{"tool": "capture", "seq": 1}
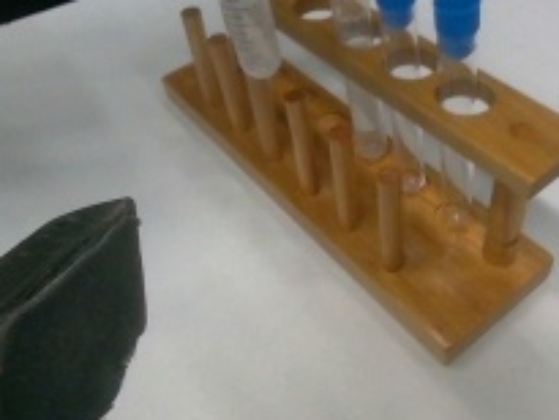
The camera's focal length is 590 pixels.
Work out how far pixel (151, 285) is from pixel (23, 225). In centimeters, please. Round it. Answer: Estimated: 9 centimetres.
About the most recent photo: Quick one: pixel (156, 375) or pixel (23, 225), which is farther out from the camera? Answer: Looks like pixel (23, 225).
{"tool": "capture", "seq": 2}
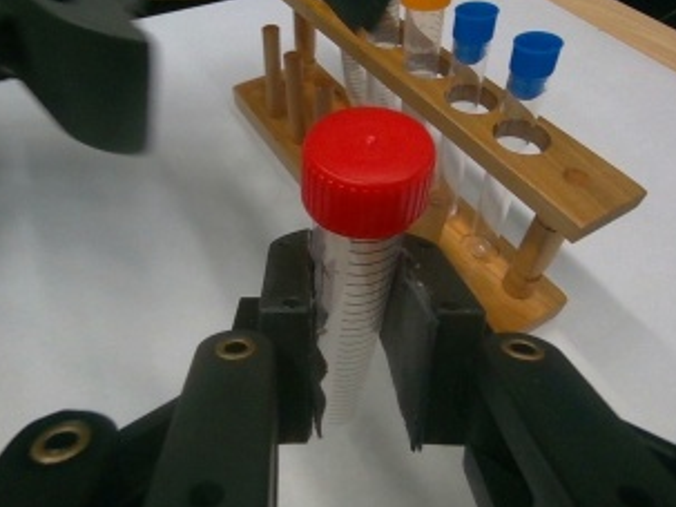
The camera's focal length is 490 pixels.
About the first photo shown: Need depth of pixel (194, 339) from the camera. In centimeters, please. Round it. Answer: Somewhere near 26 centimetres.
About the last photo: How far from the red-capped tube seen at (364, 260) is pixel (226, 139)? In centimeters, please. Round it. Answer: My estimate is 27 centimetres.
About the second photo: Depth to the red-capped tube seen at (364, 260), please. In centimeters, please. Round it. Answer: It's 8 centimetres away.
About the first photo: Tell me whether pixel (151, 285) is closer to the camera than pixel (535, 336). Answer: no
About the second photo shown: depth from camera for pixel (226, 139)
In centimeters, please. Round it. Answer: Approximately 32 centimetres.
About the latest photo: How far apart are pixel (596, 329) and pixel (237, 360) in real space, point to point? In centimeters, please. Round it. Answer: My estimate is 23 centimetres.
